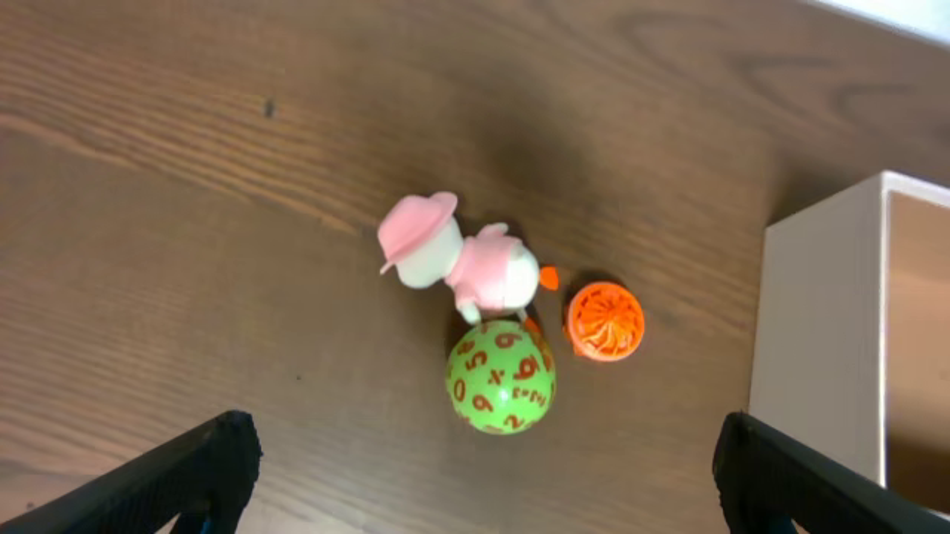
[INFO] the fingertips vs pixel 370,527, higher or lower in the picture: higher
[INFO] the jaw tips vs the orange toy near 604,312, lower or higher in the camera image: lower
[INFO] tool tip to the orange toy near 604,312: 9.5in
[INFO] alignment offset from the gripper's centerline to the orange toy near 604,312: 3.3in to the right, then 3.7in down
